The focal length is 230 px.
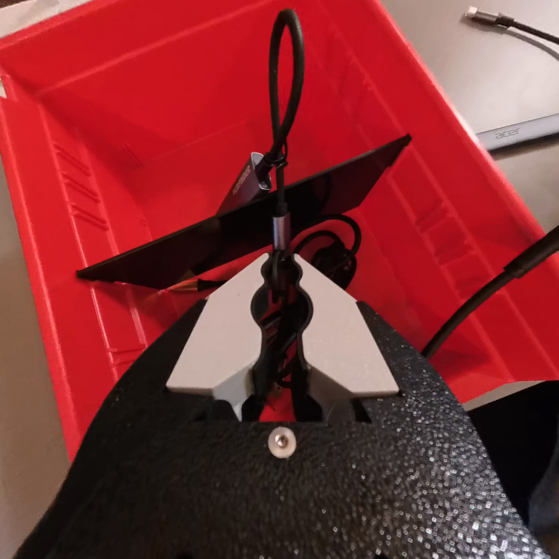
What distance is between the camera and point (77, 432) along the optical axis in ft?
0.312

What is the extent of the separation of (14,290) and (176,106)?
22.3 centimetres

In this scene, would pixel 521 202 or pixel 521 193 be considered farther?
pixel 521 193

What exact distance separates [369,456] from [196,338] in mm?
58

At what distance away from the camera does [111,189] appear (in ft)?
0.620

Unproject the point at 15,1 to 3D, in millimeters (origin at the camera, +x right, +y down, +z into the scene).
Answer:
(-317, -334, 281)

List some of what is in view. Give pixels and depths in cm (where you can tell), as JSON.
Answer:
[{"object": "grey hub", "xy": [246, 181], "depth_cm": 13.2}, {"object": "coiled black cable", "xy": [335, 251]}, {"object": "black divider", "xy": [242, 217], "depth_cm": 13.8}, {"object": "grey laptop", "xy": [514, 133], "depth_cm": 20.9}, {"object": "USB-C plug", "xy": [490, 21], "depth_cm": 23.8}, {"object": "thick black cable", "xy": [486, 290]}]

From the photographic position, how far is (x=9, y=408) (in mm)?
198

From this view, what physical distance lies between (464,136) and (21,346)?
35.3 cm

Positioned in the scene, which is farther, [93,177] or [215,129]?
[215,129]

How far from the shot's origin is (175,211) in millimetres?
219

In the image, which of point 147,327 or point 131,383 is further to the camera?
point 147,327

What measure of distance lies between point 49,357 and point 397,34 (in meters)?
0.226

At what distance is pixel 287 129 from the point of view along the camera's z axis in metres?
0.106

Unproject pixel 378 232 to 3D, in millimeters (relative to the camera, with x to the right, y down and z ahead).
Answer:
(82, -39, 194)

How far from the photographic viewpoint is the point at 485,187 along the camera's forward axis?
109 mm

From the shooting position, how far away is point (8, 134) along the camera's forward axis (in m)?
0.124

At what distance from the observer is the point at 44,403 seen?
7.76 inches
